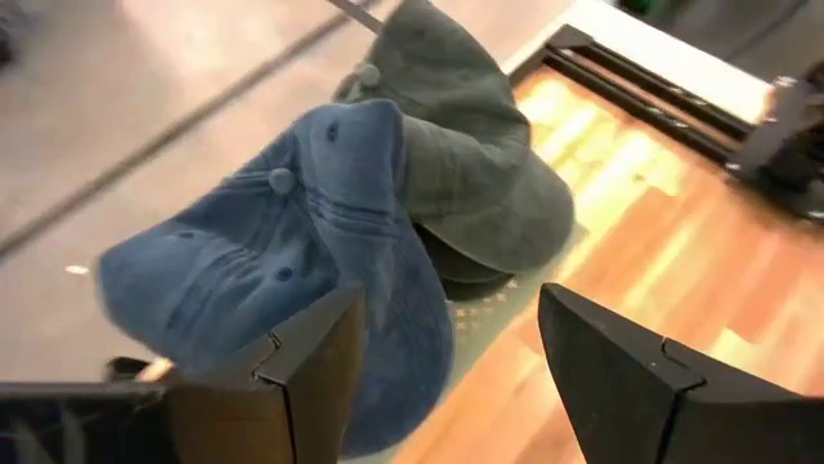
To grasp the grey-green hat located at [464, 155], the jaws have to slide right.
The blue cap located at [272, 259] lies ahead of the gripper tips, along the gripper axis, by 13.1 cm.
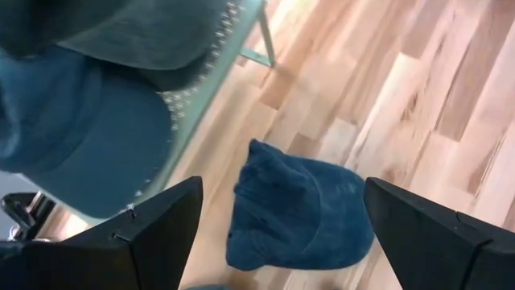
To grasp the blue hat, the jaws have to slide right.
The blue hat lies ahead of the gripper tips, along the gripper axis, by 20.7 cm.
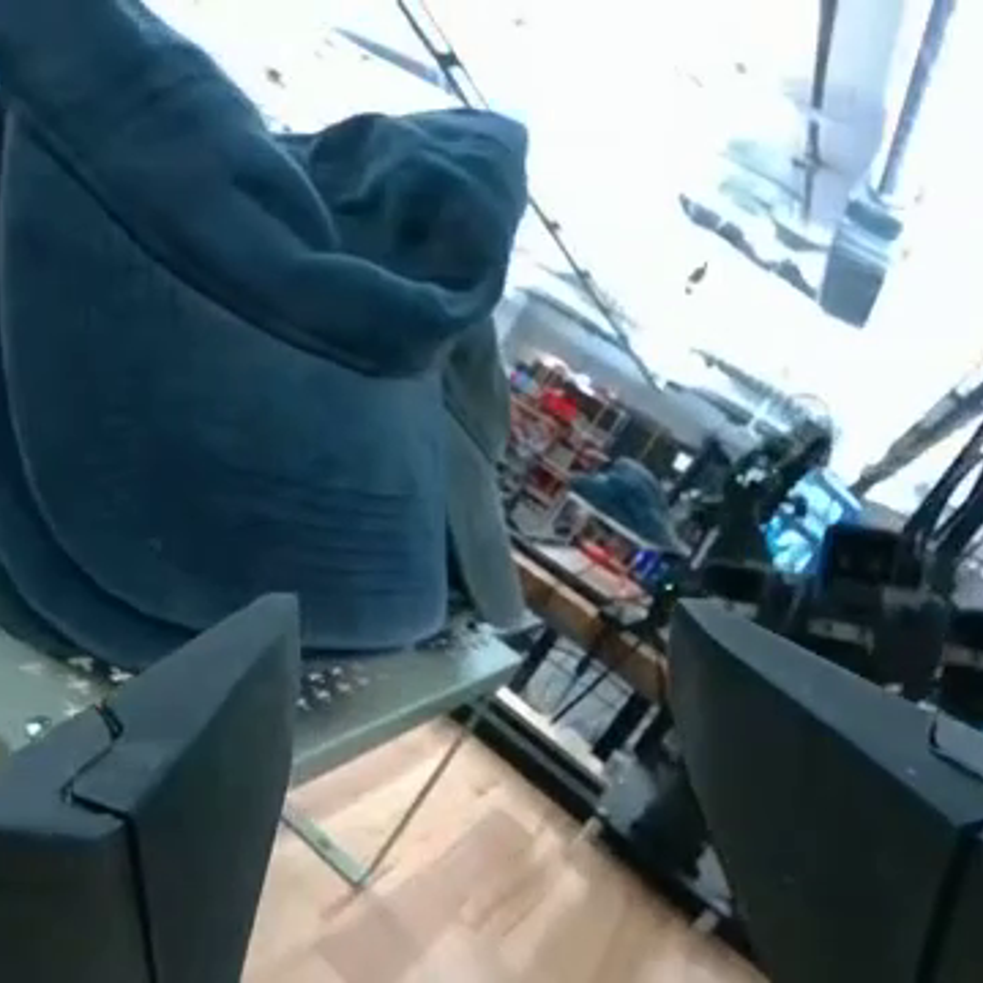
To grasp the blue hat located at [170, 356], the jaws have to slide left.
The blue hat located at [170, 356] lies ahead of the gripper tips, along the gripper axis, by 15.2 cm.
